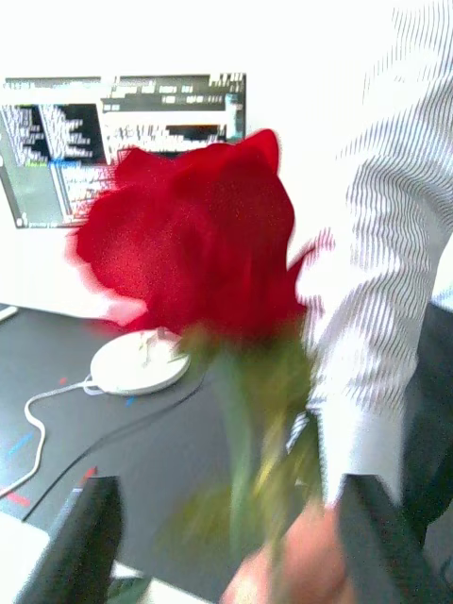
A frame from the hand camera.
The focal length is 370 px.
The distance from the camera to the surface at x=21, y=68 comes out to 1.60 m.
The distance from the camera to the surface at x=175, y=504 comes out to 1.32 m.
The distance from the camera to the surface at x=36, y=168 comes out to 1.67 m.
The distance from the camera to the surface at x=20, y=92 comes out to 1.50 m.
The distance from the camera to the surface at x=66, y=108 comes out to 1.52 m.
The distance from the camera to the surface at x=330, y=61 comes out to 1.37 m.
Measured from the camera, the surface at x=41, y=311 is 2.81 m away.
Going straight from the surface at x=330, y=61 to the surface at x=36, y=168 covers 1.32 m.
